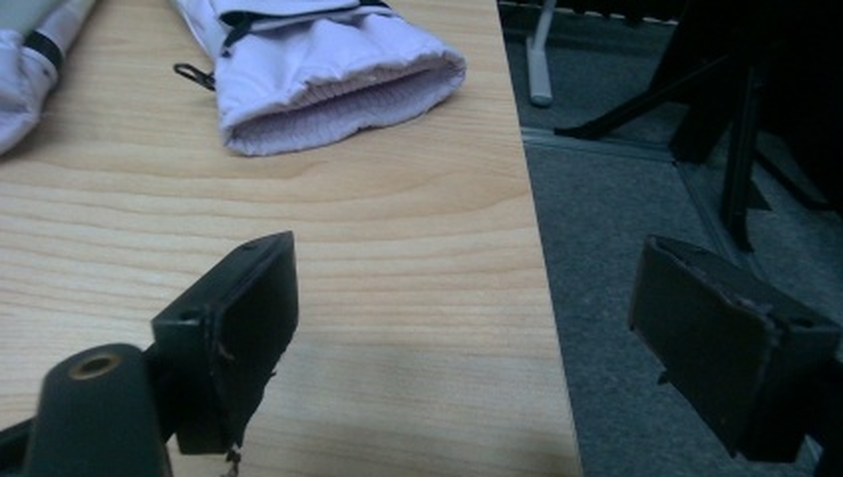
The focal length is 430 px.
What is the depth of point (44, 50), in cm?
20.0
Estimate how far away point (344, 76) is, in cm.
18.0
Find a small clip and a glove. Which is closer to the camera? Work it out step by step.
Small clip: at (203, 78), depth ~ 20.2 cm
Glove: at (329, 70), depth ~ 18.0 cm
Comparison: 18.0 < 20.2
Closer to the camera: glove
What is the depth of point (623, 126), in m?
1.362
